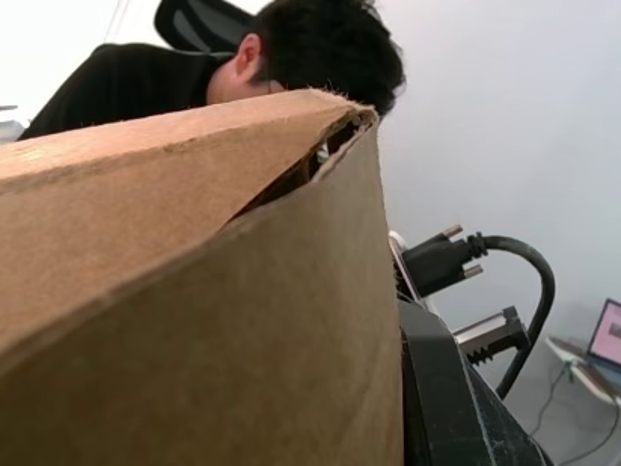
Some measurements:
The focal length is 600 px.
Query: Work out which of point (261, 284) and point (483, 346) is closer to the camera.
(a) point (261, 284) (b) point (483, 346)
Result: a
Query: Find the distance between point (189, 56) and the camera.
(a) 13.8 inches (b) 37.9 inches (c) 22.8 inches
Result: b
Query: Estimate depth: point (433, 281).
(a) 4.9 inches (b) 9.7 inches (c) 1.2 inches (d) 2.4 inches
Result: b
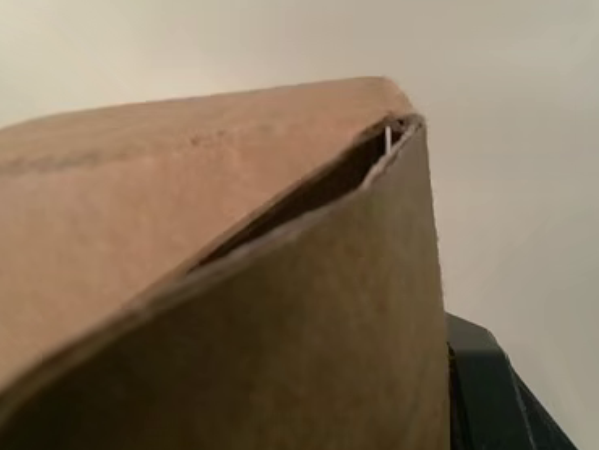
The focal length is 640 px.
Query: Find the distance between point (243, 303) and the camera.
(a) 2.4 inches (b) 4.3 inches
Result: a
Query: Estimate depth: point (156, 426).
(a) 3.1 inches (b) 2.1 inches
Result: b
